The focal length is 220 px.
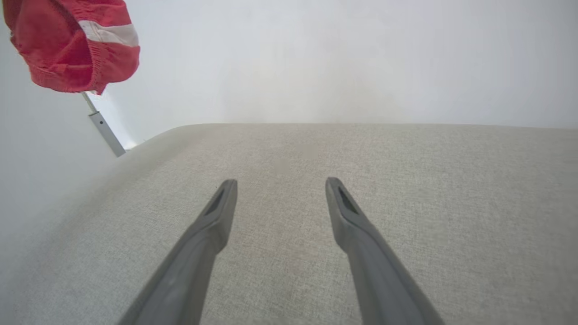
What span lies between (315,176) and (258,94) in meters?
0.46

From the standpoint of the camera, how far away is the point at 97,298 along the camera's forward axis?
0.695 ft

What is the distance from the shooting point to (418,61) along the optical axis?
0.45 m

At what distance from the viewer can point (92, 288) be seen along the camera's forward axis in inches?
8.71

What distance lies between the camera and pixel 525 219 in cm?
17.6

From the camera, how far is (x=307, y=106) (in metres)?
0.60

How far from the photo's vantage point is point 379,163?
273 mm

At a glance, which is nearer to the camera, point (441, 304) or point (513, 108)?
point (441, 304)

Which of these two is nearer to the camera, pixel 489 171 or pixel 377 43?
pixel 489 171

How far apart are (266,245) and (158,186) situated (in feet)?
0.73

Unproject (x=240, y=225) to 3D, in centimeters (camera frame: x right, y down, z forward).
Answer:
(-5.2, 4.9, 23.3)

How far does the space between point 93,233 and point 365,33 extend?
58.6 centimetres

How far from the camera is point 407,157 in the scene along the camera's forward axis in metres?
0.28

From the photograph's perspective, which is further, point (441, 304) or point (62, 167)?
point (62, 167)

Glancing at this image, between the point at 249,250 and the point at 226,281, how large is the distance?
33mm

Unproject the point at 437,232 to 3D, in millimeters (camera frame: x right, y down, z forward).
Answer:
(123, 45, 183)

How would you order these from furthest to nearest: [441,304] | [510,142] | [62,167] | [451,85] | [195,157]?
[62,167], [451,85], [195,157], [510,142], [441,304]

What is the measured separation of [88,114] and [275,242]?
1.17 meters

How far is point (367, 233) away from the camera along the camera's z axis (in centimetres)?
7.8

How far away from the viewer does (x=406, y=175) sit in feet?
0.81

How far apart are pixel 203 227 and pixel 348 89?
0.54 metres

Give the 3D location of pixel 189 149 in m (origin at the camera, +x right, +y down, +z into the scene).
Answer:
(-0.193, -0.057, 0.424)

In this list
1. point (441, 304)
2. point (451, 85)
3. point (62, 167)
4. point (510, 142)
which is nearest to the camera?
point (441, 304)
